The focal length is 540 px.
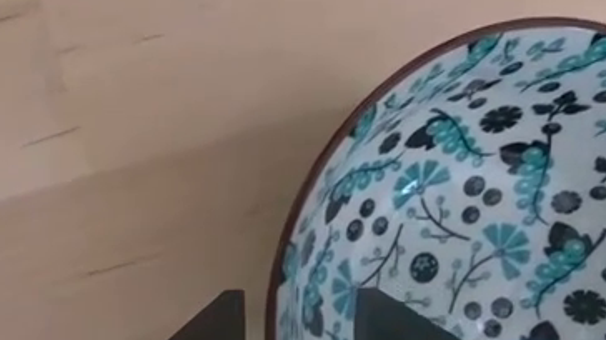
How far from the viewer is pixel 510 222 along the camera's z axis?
162 mm

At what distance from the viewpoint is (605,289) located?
156mm

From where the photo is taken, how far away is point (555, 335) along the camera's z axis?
15.9cm

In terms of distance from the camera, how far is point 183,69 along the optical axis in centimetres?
14.3

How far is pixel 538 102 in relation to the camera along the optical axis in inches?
5.43

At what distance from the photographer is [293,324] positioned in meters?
0.112

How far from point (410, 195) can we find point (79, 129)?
3.55 inches

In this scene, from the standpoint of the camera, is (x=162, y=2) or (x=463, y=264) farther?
(x=463, y=264)

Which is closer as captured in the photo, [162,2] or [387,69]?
[162,2]

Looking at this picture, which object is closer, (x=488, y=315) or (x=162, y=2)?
(x=162, y=2)

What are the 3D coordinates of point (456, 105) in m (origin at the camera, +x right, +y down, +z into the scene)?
(0.037, -0.015, 0.138)

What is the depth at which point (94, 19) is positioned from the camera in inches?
5.32

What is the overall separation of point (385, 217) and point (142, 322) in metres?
0.073

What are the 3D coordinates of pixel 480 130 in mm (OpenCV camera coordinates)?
(46, -10, 148)

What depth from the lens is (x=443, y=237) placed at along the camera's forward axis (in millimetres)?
159

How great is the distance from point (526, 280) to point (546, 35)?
0.080 m

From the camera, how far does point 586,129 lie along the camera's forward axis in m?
0.142

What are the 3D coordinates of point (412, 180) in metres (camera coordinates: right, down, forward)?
(0.029, 0.003, 0.152)

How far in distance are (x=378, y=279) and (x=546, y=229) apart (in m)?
0.052

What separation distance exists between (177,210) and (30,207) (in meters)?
0.037

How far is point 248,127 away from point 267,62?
18 millimetres
